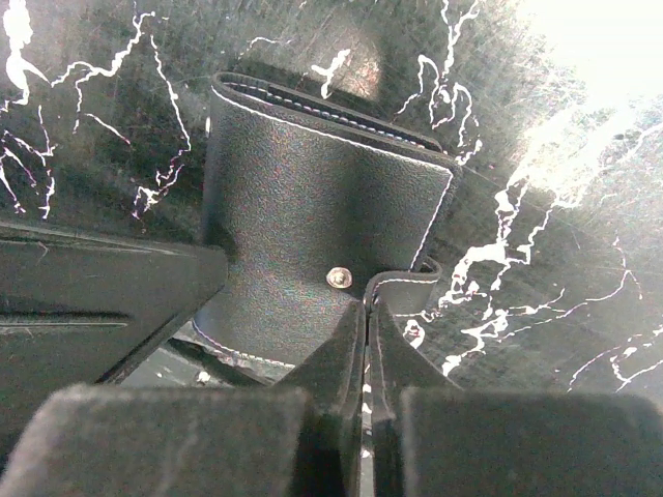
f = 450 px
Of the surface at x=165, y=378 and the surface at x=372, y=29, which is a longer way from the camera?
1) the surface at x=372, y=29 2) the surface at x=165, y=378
2
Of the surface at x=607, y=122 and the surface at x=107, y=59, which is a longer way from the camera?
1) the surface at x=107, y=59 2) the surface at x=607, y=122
1
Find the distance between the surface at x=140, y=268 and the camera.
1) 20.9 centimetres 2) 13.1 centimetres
2
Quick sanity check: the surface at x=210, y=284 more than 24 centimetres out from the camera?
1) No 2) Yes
1
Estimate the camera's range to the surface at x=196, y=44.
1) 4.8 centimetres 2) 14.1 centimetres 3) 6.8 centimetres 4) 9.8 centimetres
2
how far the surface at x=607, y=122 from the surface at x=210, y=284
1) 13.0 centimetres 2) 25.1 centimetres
1
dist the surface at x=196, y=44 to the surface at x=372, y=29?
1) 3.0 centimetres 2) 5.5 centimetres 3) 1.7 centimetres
2
